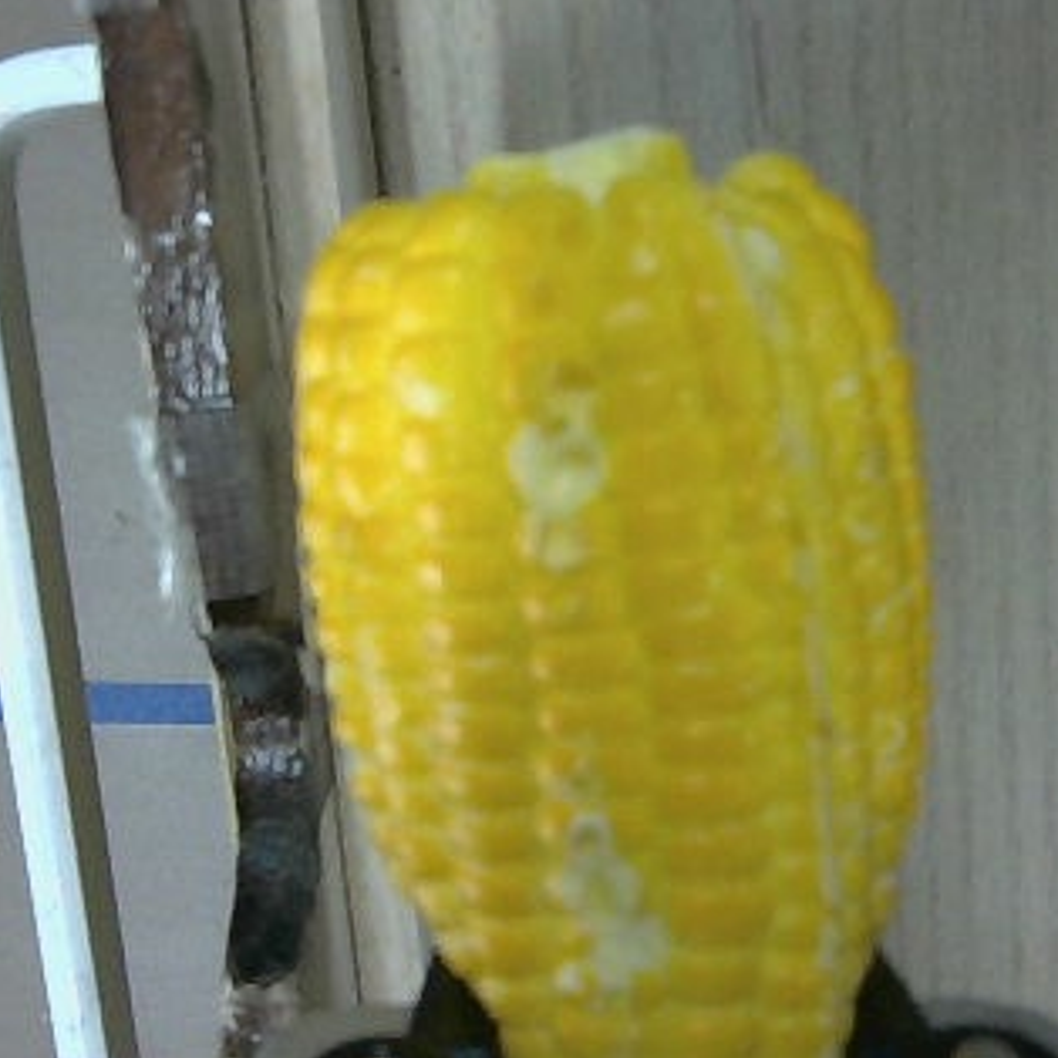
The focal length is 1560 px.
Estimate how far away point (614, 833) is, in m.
0.109
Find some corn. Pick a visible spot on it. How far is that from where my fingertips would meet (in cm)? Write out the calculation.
Where the fingertips would meet: pixel (639, 937), depth ≈ 16.0 cm
Corn: pixel (618, 540), depth ≈ 10.7 cm
Forward = object depth - fingertip depth = 10.7 - 16.0 = -5.3 cm
Right of the fingertips ≈ -0.6 cm
Down from the fingertips ≈ -4.6 cm
Straight-line distance = √(forward² + right² + down²) = √((-5.3)² + (-0.6)² + (-4.6)²) = 7.0 cm
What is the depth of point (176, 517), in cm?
16.7
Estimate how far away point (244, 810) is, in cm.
18.7
